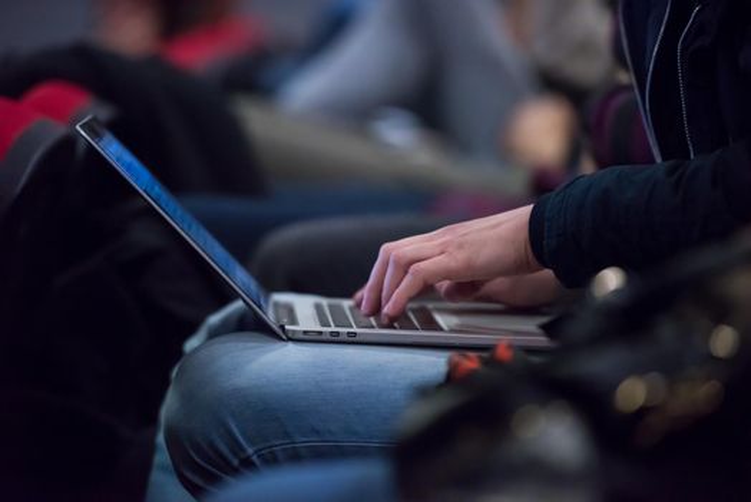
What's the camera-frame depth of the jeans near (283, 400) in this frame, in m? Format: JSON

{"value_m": 1.465}

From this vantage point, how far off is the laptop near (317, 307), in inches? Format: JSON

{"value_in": 66.9}

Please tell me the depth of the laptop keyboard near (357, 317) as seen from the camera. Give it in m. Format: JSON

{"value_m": 1.639}

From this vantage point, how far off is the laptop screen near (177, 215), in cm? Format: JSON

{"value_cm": 159.2}

